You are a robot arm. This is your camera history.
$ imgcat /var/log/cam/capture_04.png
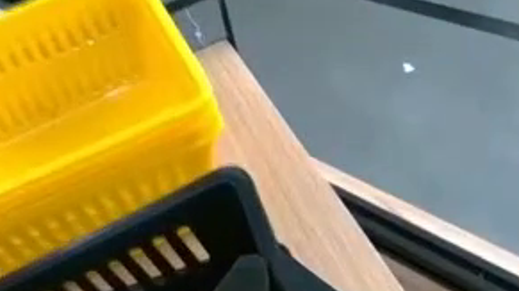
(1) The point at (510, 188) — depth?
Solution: The camera is separated from the point at (510, 188) by 1.45 metres.
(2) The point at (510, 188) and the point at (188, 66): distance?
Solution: The Euclidean distance from the point at (510, 188) to the point at (188, 66) measures 1.40 metres.
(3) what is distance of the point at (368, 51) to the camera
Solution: The range from the camera to the point at (368, 51) is 1.90 metres.
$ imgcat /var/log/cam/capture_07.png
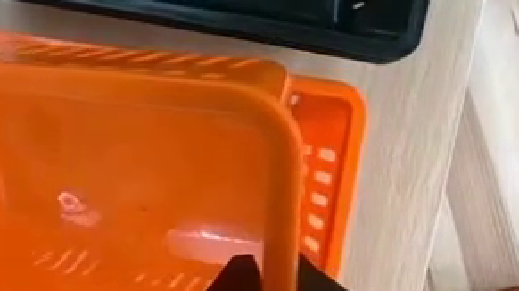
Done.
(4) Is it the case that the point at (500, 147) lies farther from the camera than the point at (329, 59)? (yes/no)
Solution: yes
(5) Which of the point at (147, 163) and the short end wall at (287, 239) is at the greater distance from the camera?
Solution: Between the point at (147, 163) and the short end wall at (287, 239), the one lying at greater depth is the point at (147, 163).
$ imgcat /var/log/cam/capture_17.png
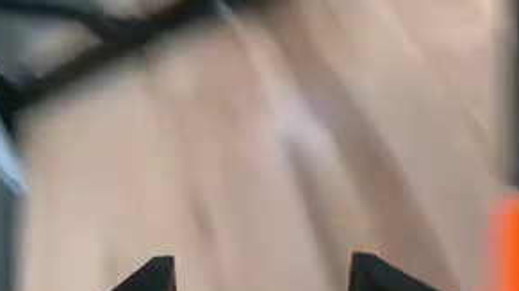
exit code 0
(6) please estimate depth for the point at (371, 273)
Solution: Seen from the camera, the point at (371, 273) lies at a depth of 0.09 metres.
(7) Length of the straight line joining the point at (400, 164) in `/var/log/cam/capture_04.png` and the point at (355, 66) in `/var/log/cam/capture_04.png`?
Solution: The straight-line distance between the point at (400, 164) in `/var/log/cam/capture_04.png` and the point at (355, 66) in `/var/log/cam/capture_04.png` is 0.43 metres.
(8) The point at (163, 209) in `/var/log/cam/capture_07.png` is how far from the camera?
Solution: As far as I can tell, the point at (163, 209) in `/var/log/cam/capture_07.png` is 0.16 metres from the camera.
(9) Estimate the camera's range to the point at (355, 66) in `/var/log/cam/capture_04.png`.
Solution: The point at (355, 66) in `/var/log/cam/capture_04.png` sits 1.86 metres from the camera.
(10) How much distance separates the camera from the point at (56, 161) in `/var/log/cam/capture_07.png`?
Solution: The point at (56, 161) in `/var/log/cam/capture_07.png` appears at a camera distance of 0.16 metres.
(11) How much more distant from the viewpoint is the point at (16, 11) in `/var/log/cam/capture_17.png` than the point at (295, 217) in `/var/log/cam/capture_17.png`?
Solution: Relative to the camera, the point at (16, 11) in `/var/log/cam/capture_17.png` is deeper than the point at (295, 217) in `/var/log/cam/capture_17.png` by 0.15 metres.
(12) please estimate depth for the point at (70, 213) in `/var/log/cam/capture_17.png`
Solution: Seen from the camera, the point at (70, 213) in `/var/log/cam/capture_17.png` lies at a depth of 0.62 metres.
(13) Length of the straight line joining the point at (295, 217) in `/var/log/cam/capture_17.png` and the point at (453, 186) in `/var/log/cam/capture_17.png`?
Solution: The real-world distance between the point at (295, 217) in `/var/log/cam/capture_17.png` and the point at (453, 186) in `/var/log/cam/capture_17.png` is approximately 0.13 metres.
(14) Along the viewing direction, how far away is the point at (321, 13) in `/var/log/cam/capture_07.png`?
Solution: The range from the camera to the point at (321, 13) in `/var/log/cam/capture_07.png` is 0.21 metres.
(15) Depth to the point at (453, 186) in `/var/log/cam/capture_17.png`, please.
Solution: The z-distance from the camera to the point at (453, 186) in `/var/log/cam/capture_17.png` is 0.47 metres.
